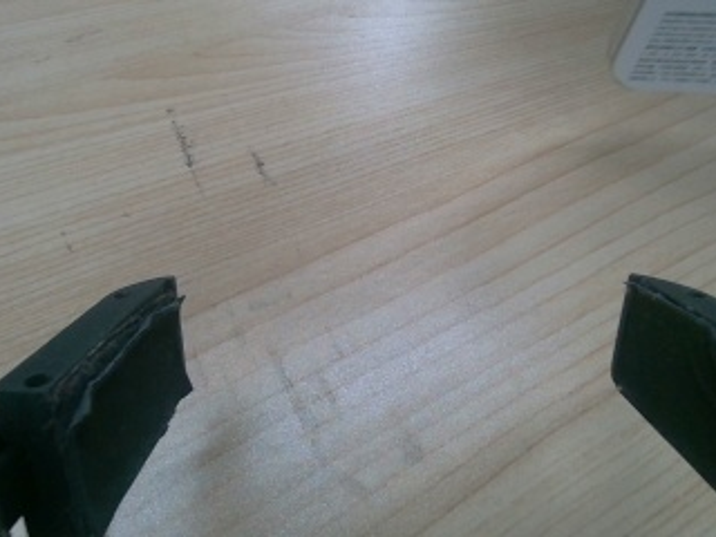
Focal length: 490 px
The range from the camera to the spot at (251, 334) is 133 mm.
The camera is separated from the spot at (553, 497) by 119 mm.
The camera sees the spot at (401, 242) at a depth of 151 mm.
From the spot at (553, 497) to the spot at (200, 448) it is 87 mm.
